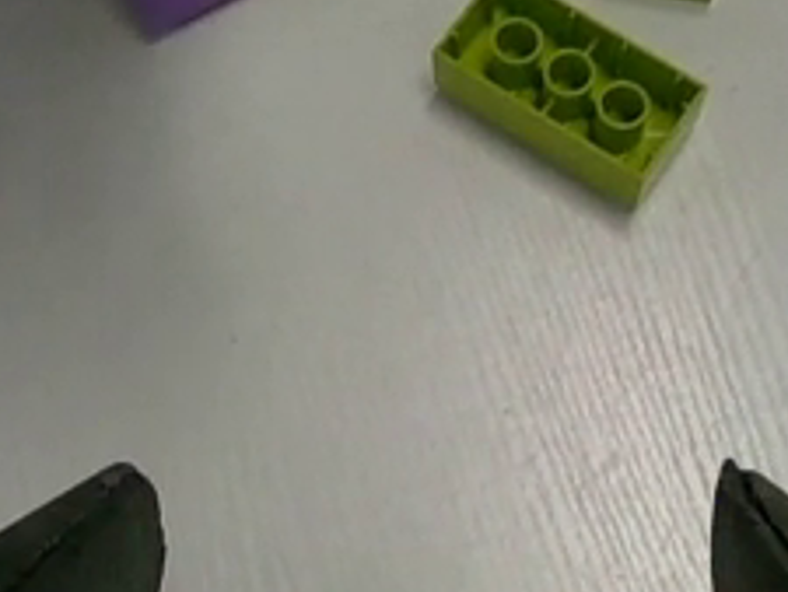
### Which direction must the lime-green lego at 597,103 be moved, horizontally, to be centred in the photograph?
left

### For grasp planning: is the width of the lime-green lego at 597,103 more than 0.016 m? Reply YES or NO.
YES.

